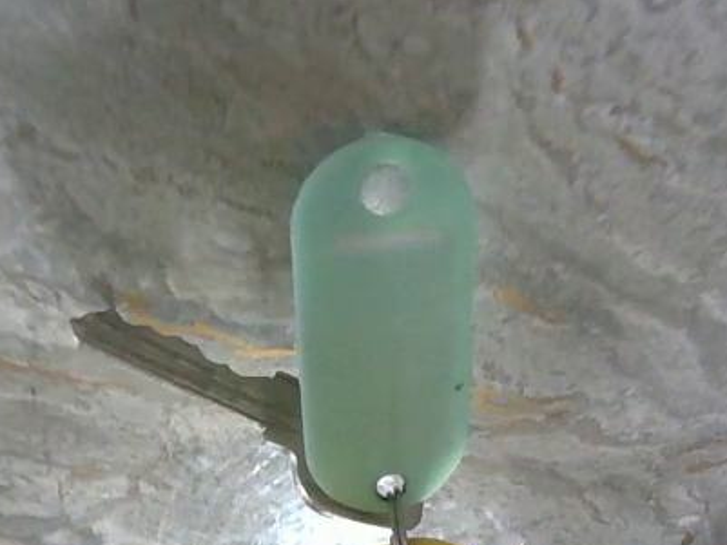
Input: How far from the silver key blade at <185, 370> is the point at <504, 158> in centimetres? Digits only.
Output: 5.6
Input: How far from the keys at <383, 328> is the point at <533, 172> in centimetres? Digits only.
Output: 2.7
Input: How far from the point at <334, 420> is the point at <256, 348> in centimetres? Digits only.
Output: 1.8
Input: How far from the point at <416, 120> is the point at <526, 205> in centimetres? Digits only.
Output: 2.0
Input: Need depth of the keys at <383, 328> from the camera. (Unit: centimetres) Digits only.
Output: 8.7
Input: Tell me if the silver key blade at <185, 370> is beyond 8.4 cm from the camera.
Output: yep
